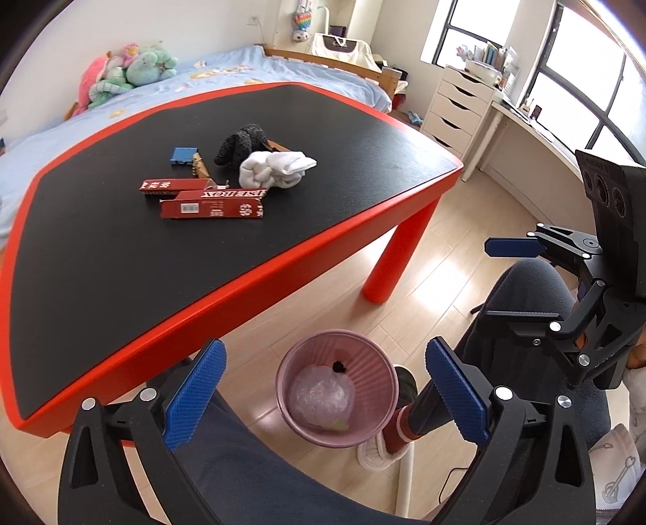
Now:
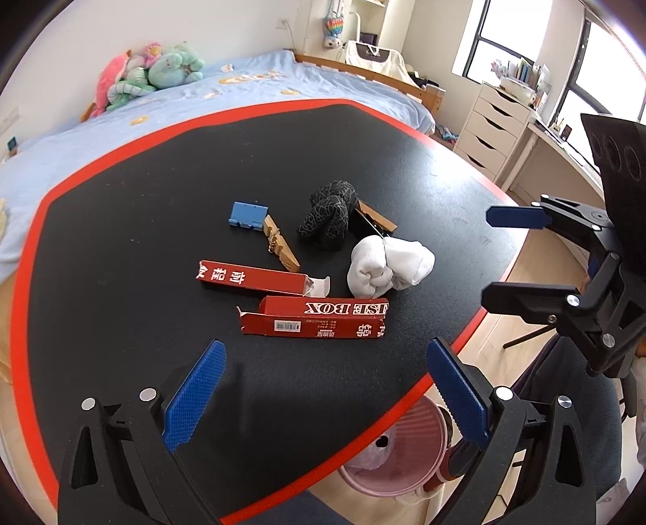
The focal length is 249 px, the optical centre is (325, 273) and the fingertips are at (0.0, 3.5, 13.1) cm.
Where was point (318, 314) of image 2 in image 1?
[210, 197]
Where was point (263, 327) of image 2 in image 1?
[174, 210]
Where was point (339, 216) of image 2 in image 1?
[239, 141]
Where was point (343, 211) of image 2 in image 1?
[244, 138]
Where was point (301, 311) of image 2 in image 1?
[199, 196]
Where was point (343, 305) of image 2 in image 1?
[230, 191]
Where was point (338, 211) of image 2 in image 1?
[237, 137]
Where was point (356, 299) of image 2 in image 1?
[242, 188]
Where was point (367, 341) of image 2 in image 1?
[251, 221]
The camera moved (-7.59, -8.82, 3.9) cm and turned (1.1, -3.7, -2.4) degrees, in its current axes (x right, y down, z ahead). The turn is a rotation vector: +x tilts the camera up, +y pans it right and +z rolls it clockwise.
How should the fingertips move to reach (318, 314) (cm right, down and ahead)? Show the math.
In image 1: (210, 197)
Lens distortion: too large to triangulate
Depth ≈ 15.2 cm
Right of the camera = (x - centre x) · depth / focal length = (318 - 325) · 15.2 / 249 = -0.4 cm
Down from the camera = (y - centre y) · depth / focal length = (314 - 273) · 15.2 / 249 = 2.5 cm
From the fingertips = (right, down, depth) - fingertips = (-0.4, 2.5, 15.2) - (0.0, 3.5, 13.1) = (-0.4, -1.0, 2.1) cm
If I closed now, would that point be between the fingertips? no
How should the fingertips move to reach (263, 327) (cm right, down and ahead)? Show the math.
In image 1: (174, 210)
Lens distortion: too large to triangulate
Depth ≈ 14.9 cm
Right of the camera ≈ -3.9 cm
Down from the camera ≈ 3.3 cm
From the fingertips = (right, down, depth) - fingertips = (-3.9, 3.3, 14.9) - (0.0, 3.5, 13.1) = (-3.9, -0.2, 1.8) cm
If I closed now, would that point be between the fingertips? no
